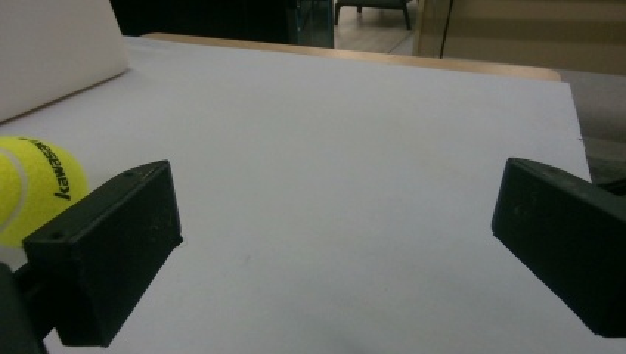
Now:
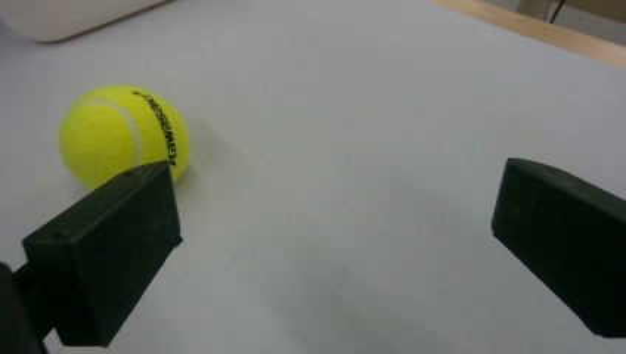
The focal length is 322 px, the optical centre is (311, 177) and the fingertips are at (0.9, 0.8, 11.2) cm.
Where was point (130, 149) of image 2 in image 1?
[14, 184]
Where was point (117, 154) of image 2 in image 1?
[0, 190]
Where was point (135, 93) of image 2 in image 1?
[21, 139]
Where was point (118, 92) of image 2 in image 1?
[3, 139]
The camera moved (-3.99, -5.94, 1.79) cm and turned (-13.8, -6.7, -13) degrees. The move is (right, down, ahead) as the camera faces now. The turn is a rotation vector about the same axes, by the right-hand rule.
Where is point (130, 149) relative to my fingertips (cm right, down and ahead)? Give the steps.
Match in image 1: (14, 184)
Lens distortion: small
With the camera's turn undone = (14, 184) rotated by (13.8, 6.7, 13) degrees = (79, 48)
Parallax in y = 48 - 149 = -101 px
Pixels from centre = 48 - 177 = -129 px
Depth = (focal length * move down - pixels from centre * move ahead) / parallax = (322 * (-5.94) - (-129) * 1.79) / (-101) = (-1912.68 - (-230.91)) / (-101) = -1681.77 / (-101) = 16.7 cm
Right of the camera = (x - centre x) * depth / focal length = (130 - 311) * 16.7 / 322 = -9.4 cm
Down from the camera = (y - centre y) * depth / focal length = (149 - 177) * 16.7 / 322 = -1.5 cm
From the fingertips = (right, down, depth) - fingertips = (-9.4, -1.5, 16.7) - (0.9, 0.8, 11.2) = (-10.3, -2.3, 5.5) cm
Is that point where the fingertips would close? no
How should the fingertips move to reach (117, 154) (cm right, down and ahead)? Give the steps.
Match in image 1: (0, 190)
Lens distortion: small
With the camera's turn undone = (0, 190) rotated by (13.8, 6.7, 13) degrees = (67, 52)
Parallax in y = 52 - 154 = -102 px
Pixels from centre = 52 - 177 = -125 px
Depth = (focal length * move down - pixels from centre * move ahead) / parallax = (322 * (-5.94) - (-125) * 1.79) / (-102) = (-1912.68 - (-223.75)) / (-102) = -1688.93 / (-102) = 16.6 cm
Right of the camera = (x - centre x) * depth / focal length = (117 - 311) * 16.6 / 322 = -10.0 cm
Down from the camera = (y - centre y) * depth / focal length = (154 - 177) * 16.6 / 322 = -1.2 cm
From the fingertips = (right, down, depth) - fingertips = (-10.0, -1.2, 16.6) - (0.9, 0.8, 11.2) = (-10.9, -2.0, 5.4) cm
Is that point where the fingertips would close? no
